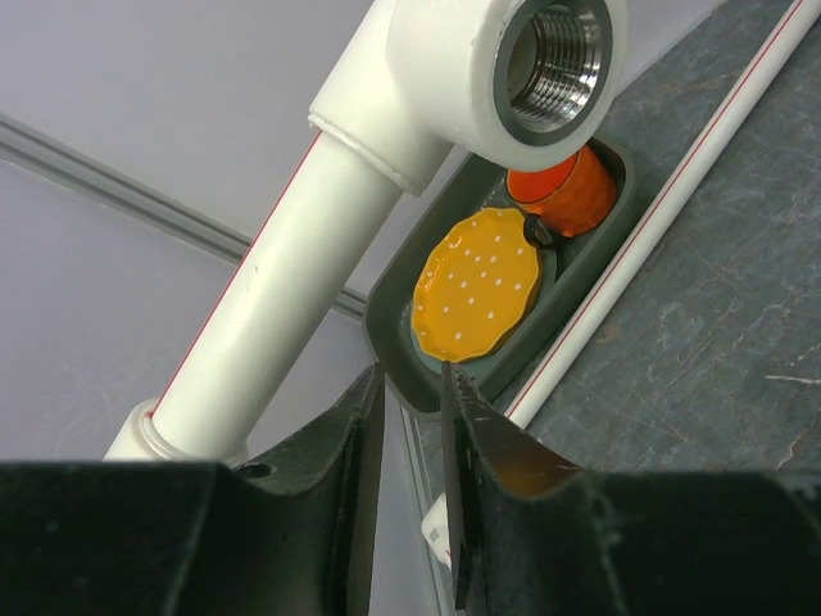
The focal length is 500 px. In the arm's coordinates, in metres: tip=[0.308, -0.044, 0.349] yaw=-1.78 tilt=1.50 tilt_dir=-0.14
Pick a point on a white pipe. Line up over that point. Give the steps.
White pipe: at (338, 202)
Where the gripper would land: (412, 373)
Offset right in the picture ≈ 0.025 m (as if seen from straight overhead; perspective puts the point's pixel left of the landing spot)
Offset up in the picture ≈ 0.019 m
Picture right, in the arm's axes = (cos(yaw), sin(yaw)) = (cos(-1.78), sin(-1.78)) = (-0.208, -0.978)
Picture up, in the arm's axes = (-sin(yaw), cos(yaw)) = (0.978, -0.208)
Move = offset right × picture right + offset up × picture up = 0.025 × (-0.208, -0.978) + 0.019 × (0.978, -0.208) = (0.013, -0.028) m
Goal = tip + move = (0.308, -0.044) + (0.013, -0.028) = (0.321, -0.072) m
Distance to move = √(0.013² + (-0.028)²) = 0.031 m
Lined up already (within 0.02 m)? 0.031 ≥ 0.02, so no
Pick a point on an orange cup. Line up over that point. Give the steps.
Orange cup: at (571, 195)
Where the gripper would land: (412, 373)
Offset right in the picture ≈ -0.037 m (as if seen from straight overhead; perspective puts the point's pixel right of the landing spot)
Offset up in the picture ≈ 0.299 m
Picture right, in the arm's axes = (cos(yaw), sin(yaw)) = (cos(-1.78), sin(-1.78)) = (-0.208, -0.978)
Picture up, in the arm's axes = (-sin(yaw), cos(yaw)) = (0.978, -0.208)
Move = offset right × picture right + offset up × picture up = -0.037 × (-0.208, -0.978) + 0.299 × (0.978, -0.208) = (0.300, -0.026) m
Goal = tip + move = (0.308, -0.044) + (0.300, -0.026) = (0.608, -0.070) m
Distance to move = √(0.300² + (-0.026)²) = 0.301 m
Lined up already (within 0.02 m)? 0.301 ≥ 0.02, so no
